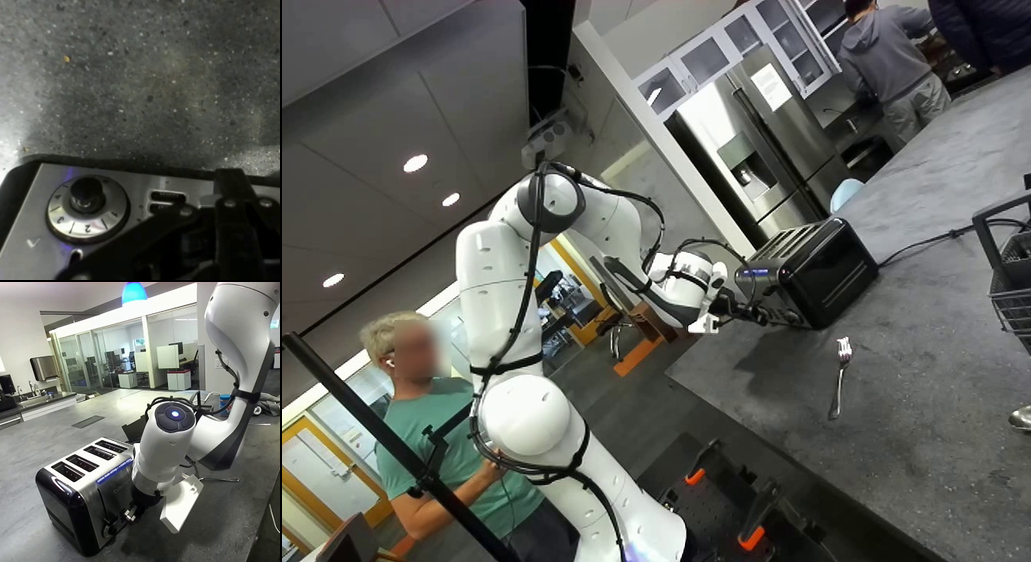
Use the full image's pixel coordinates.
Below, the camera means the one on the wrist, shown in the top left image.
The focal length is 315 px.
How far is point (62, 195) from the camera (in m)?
0.193
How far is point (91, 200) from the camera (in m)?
0.183
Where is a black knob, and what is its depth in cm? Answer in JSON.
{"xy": [86, 206], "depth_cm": 18.6}
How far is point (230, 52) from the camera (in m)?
0.171
